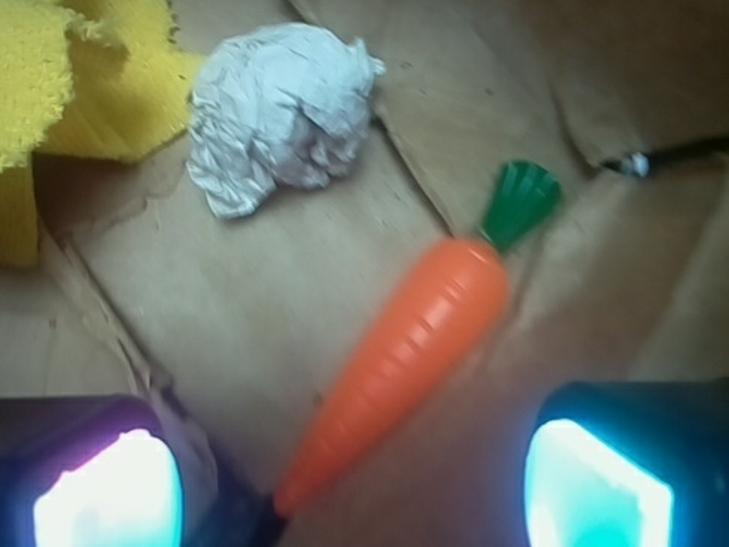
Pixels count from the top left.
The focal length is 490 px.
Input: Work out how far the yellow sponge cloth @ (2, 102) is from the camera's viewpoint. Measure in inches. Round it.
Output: 4
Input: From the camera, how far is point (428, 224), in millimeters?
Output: 171
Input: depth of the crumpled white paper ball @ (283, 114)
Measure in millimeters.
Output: 121
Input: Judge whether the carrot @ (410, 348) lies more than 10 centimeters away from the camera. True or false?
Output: True.
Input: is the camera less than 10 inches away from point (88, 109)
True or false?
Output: True.
